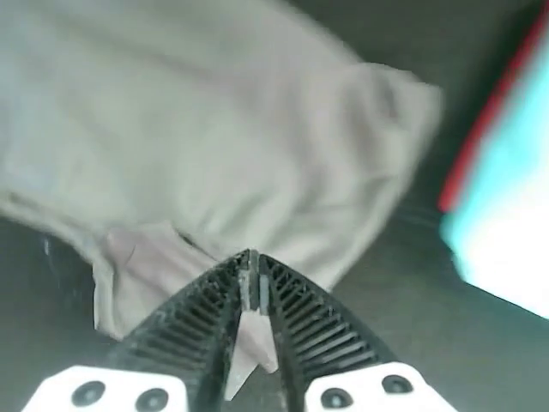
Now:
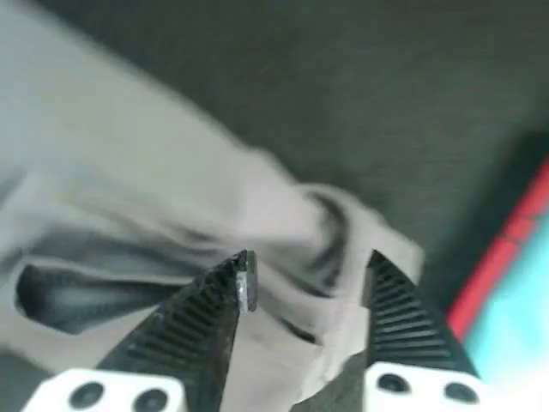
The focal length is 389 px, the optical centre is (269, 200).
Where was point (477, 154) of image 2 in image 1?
[477, 32]
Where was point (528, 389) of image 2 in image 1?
[535, 210]
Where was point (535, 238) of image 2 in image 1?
[528, 86]
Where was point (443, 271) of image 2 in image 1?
[457, 138]
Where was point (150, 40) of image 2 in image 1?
out of view
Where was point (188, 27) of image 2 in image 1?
out of view
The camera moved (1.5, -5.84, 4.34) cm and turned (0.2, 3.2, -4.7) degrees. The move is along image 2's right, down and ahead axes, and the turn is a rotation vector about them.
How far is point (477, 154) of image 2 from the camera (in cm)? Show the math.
Same point in image 1: (477, 32)
Lens distortion: small
Without the rotation = (477, 32) rotated by (-0.2, -3.2, 4.7) degrees = (462, 55)
Parallax in y = 55 - 154 = -99 px
Pixels from centre = 55 - 200 = -145 px
Depth = (focal length * move down - pixels from centre * move ahead) / parallax = (389 * (-5.84) - (-145) * 4.34) / (-99) = (-2271.76 - (-629.3)) / (-99) = -1642.46 / (-99) = 16.6 cm
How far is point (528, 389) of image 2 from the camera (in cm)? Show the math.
Same point in image 1: (535, 210)
Lens distortion: small
Without the rotation = (535, 210) rotated by (-0.2, -3.2, 4.7) degrees = (503, 231)
Parallax in y = 231 - 389 = -158 px
Pixels from centre = 231 - 200 = 31 px
Depth = (focal length * move down - pixels from centre * move ahead) / parallax = (389 * (-5.84) - 31 * 4.34) / (-158) = (-2271.76 - 134.54) / (-158) = -2406.3 / (-158) = 15.2 cm
